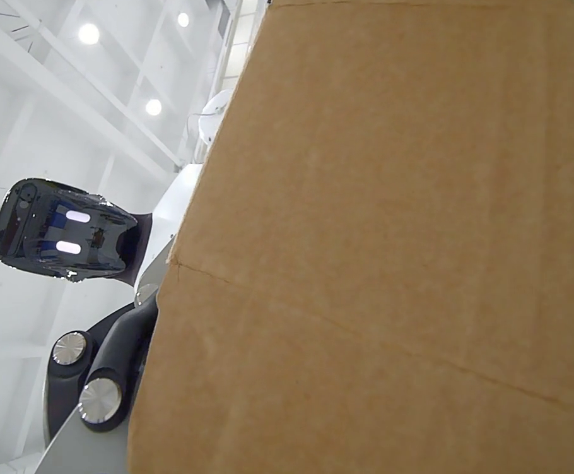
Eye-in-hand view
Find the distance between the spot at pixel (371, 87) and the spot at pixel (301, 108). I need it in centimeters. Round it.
Roughly 2cm in a straight line.
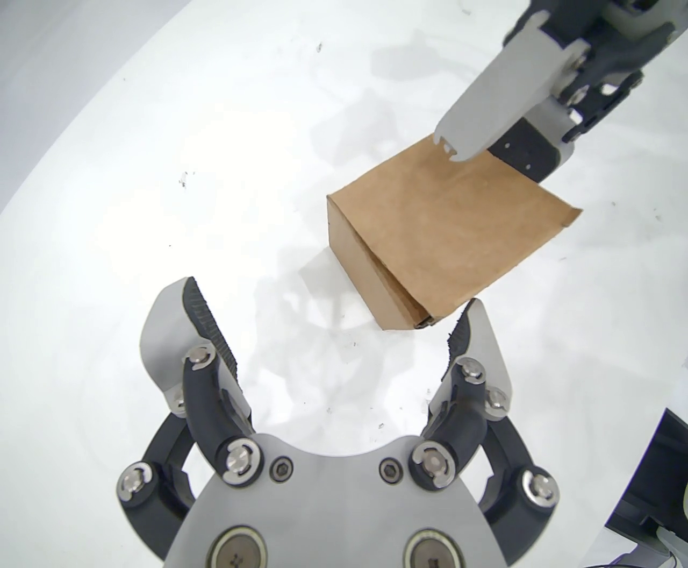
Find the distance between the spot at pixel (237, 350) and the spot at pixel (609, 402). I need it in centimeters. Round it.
Roughly 31cm in a straight line.
